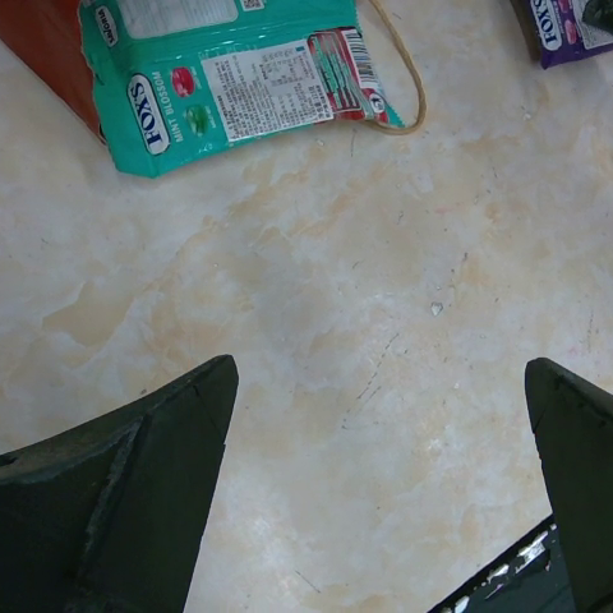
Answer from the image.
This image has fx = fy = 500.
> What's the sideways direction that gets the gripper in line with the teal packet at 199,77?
Left
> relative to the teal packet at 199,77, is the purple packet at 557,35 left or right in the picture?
Right
